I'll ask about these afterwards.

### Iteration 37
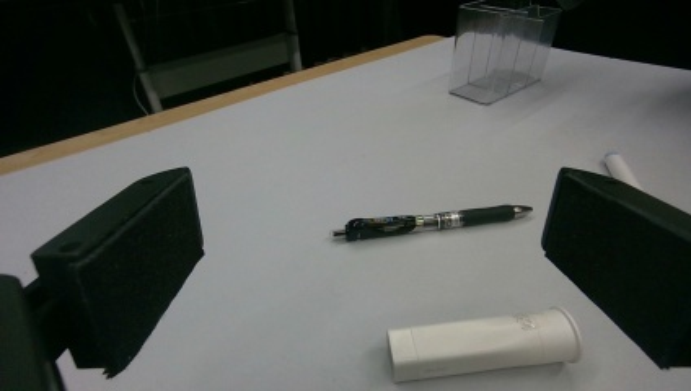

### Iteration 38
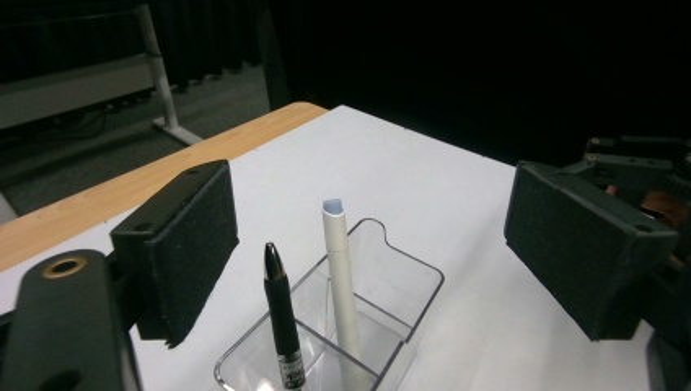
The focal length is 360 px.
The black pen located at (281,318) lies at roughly 0.17 meters from the camera.
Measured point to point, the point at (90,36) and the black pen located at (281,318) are 2.11 meters apart.
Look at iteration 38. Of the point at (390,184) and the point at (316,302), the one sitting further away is the point at (390,184).
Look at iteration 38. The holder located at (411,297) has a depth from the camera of 0.24 meters.
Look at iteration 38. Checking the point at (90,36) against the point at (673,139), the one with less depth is the point at (673,139).
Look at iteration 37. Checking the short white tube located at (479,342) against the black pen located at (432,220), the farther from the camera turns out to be the black pen.
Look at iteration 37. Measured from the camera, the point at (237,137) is 0.39 meters away.
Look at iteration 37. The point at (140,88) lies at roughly 1.61 meters from the camera.
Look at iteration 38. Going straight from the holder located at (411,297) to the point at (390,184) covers 0.21 meters.
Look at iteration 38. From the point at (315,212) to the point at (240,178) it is 0.11 meters.
